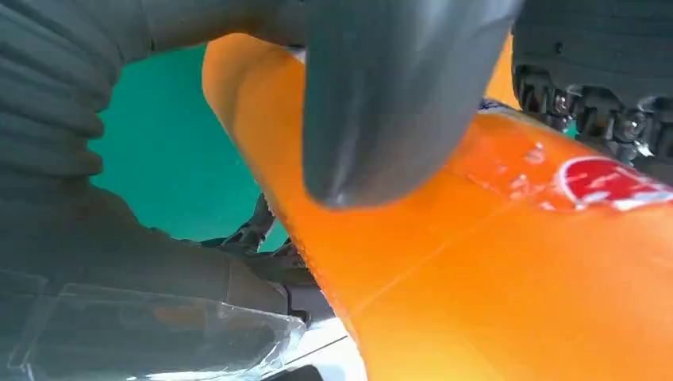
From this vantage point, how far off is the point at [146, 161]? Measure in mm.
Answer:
Approximately 316 millimeters
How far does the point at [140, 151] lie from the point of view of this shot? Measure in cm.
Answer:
Approximately 30.7 centimeters
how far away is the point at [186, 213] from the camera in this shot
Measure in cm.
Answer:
Approximately 37.6 centimeters
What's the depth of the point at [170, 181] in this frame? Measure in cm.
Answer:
Approximately 34.1 centimeters
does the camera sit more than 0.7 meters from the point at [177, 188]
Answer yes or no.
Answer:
No
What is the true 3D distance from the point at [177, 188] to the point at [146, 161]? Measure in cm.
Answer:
Approximately 4.4 centimeters
